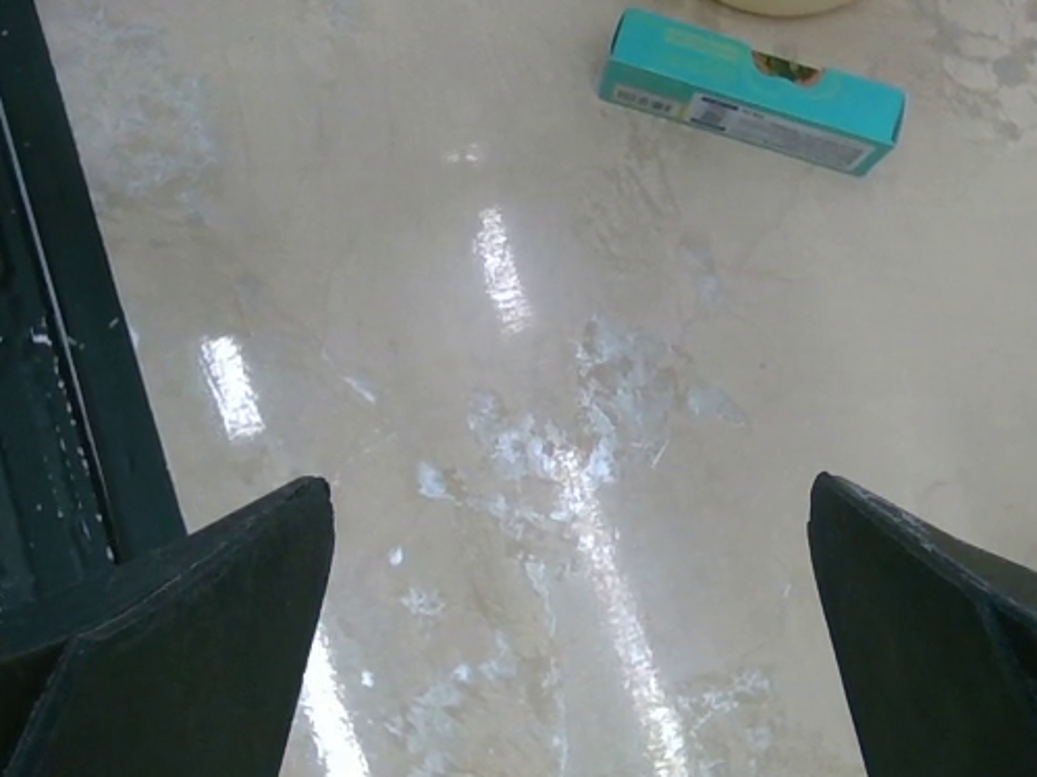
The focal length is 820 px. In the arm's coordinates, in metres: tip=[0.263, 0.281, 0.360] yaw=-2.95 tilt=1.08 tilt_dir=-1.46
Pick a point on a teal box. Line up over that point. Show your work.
Teal box: at (693, 75)
Spot straight below the gripper: (497, 539)
Error right in the picture ≈ 0.112 m
Error up in the picture ≈ 0.277 m
Picture right, in the arm's axes = (cos(yaw), sin(yaw)) = (cos(-2.95), sin(-2.95)) = (-0.982, -0.190)
Picture up, in the arm's axes = (-sin(yaw), cos(yaw)) = (0.190, -0.982)
Move = error right × picture right + error up × picture up = 0.112 × (-0.982, -0.190) + 0.277 × (0.190, -0.982) = (-0.057, -0.293) m
New position = tip + move = (0.263, 0.281) + (-0.057, -0.293) = (0.206, -0.012) m
Length of the move = √((-0.057)² + (-0.293)²) = 0.298 m
Lined up already (within 0.02 m)? 0.298 ≥ 0.02, so no
